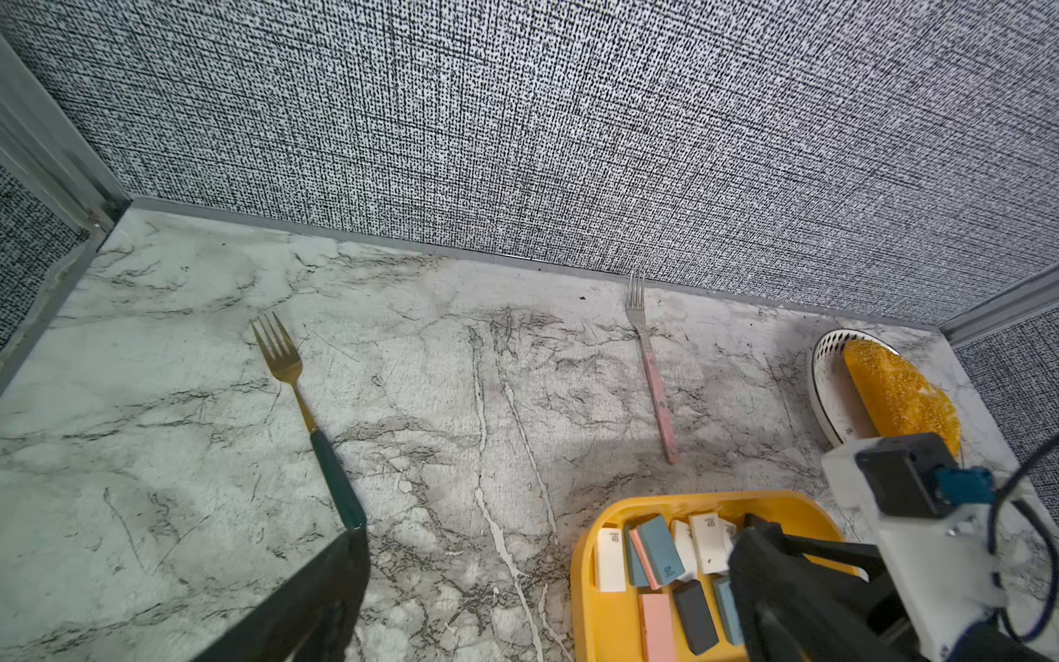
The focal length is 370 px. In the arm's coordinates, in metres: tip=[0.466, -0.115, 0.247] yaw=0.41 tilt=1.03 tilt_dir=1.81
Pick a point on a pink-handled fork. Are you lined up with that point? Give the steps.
Pink-handled fork: pixel (634, 297)
Going straight down, the gripper lands at: (460, 564)
Gap right in the picture ≈ 0.180 m
Gap up in the picture ≈ 0.265 m
Picture right, in the arm's axes = (cos(yaw), sin(yaw)) = (cos(0.41), sin(0.41)) = (0.917, 0.399)
Picture up, in the arm's axes = (-sin(yaw), cos(yaw)) = (-0.399, 0.917)
Move = gap right × picture right + gap up × picture up = 0.180 × (0.917, 0.399) + 0.265 × (-0.399, 0.917) = (0.059, 0.315) m
Target = tip + move = (0.466, -0.115) + (0.059, 0.315) = (0.525, 0.200) m
Length of the move = √(0.059² + 0.315²) = 0.320 m
Lined up (within 0.02 m)? 0.320 ≥ 0.02, so no
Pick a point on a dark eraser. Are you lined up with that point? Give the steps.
Dark eraser: pixel (693, 608)
Going straight down, the gripper lands at: (460, 564)
Gap right in the picture ≈ 0.187 m
Gap up in the picture ≈ -0.028 m
Picture right, in the arm's axes = (cos(yaw), sin(yaw)) = (cos(0.41), sin(0.41)) = (0.917, 0.399)
Picture up, in the arm's axes = (-sin(yaw), cos(yaw)) = (-0.399, 0.917)
Move = gap right × picture right + gap up × picture up = 0.187 × (0.917, 0.399) + (-0.028) × (-0.399, 0.917) = (0.183, 0.049) m
Target = tip + move = (0.466, -0.115) + (0.183, 0.049) = (0.649, -0.066) m
Length of the move = √(0.183² + 0.049²) = 0.189 m
Lined up (within 0.02 m)? 0.189 ≥ 0.02, so no
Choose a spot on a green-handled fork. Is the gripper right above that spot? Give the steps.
Green-handled fork: pixel (277, 348)
Going straight down, the gripper lands at: (460, 564)
Gap right in the picture ≈ -0.175 m
Gap up in the picture ≈ 0.151 m
Picture right, in the arm's axes = (cos(yaw), sin(yaw)) = (cos(0.41), sin(0.41)) = (0.917, 0.399)
Picture up, in the arm's axes = (-sin(yaw), cos(yaw)) = (-0.399, 0.917)
Move = gap right × picture right + gap up × picture up = -0.175 × (0.917, 0.399) + 0.151 × (-0.399, 0.917) = (-0.221, 0.069) m
Target = tip + move = (0.466, -0.115) + (-0.221, 0.069) = (0.245, -0.046) m
Length of the move = √((-0.221)² + 0.069²) = 0.232 m
Lined up (within 0.02 m)? 0.232 ≥ 0.02, so no
